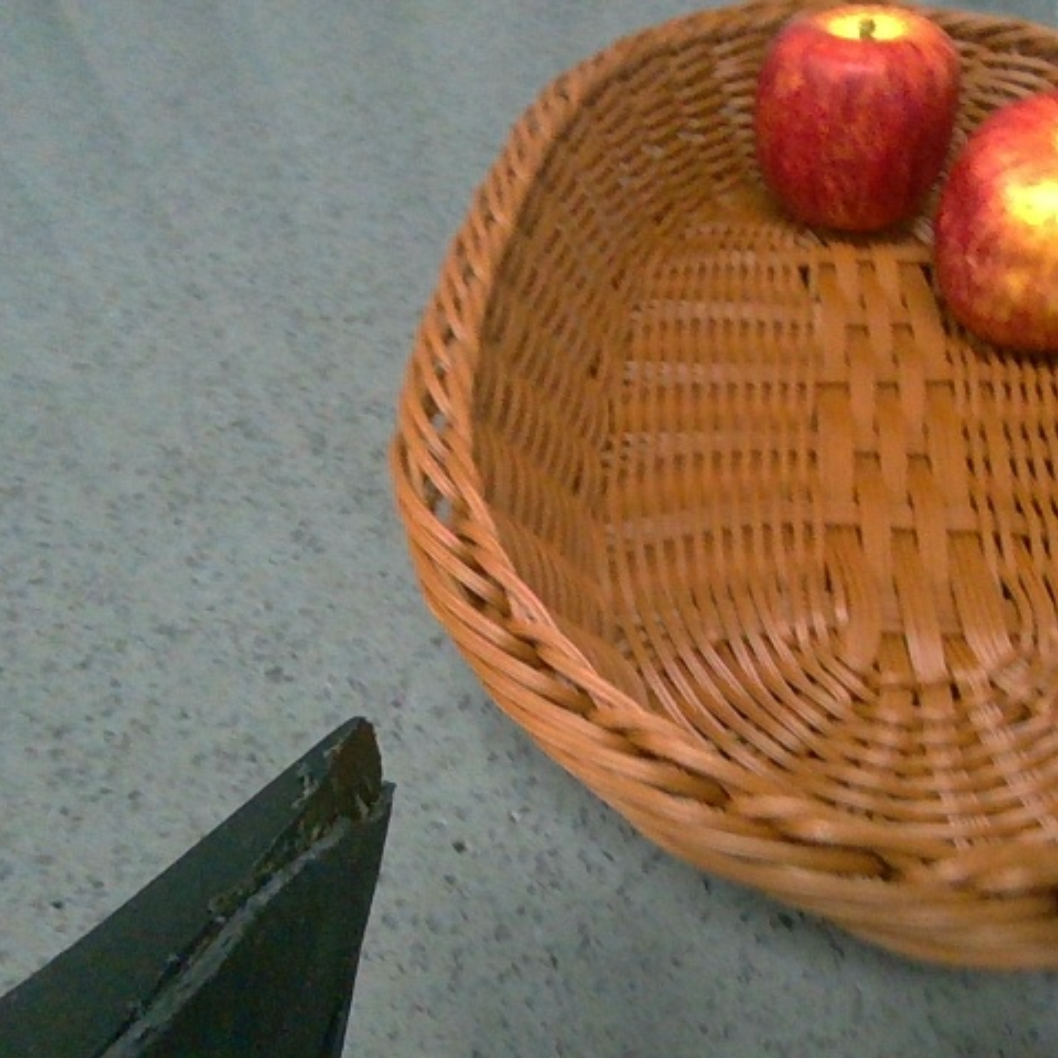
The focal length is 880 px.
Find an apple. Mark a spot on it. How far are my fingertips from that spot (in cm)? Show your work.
Where the fingertips would meet: at (727, 727), depth ≈ 10.2 cm
Apple: at (858, 78), depth ≈ 27.8 cm
Ahead = object depth - fingertip depth = 27.8 - 10.2 = 17.6 cm
Right of the fingertips ≈ 5.7 cm
Down from the fingertips ≈ -16.9 cm
Total distance = √(ahead² + right² + down²) = √(17.6² + 5.7² + (-16.9)²) = 25.1 cm
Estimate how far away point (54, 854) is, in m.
0.187
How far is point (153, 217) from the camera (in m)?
0.357
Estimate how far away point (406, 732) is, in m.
0.208
